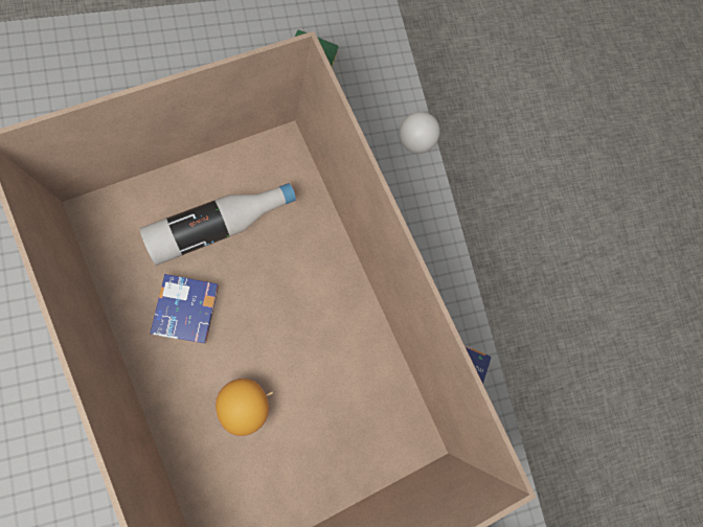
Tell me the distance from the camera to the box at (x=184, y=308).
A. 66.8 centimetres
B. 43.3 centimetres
A
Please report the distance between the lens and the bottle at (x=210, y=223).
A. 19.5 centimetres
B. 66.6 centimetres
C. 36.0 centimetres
B
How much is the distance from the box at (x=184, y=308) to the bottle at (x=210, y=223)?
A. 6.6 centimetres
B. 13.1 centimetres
B
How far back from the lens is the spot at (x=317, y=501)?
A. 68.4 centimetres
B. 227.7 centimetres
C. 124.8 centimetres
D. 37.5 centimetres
A
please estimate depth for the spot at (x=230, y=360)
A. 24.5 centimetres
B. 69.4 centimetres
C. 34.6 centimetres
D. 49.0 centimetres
B
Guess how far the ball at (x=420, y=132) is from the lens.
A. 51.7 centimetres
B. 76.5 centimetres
B
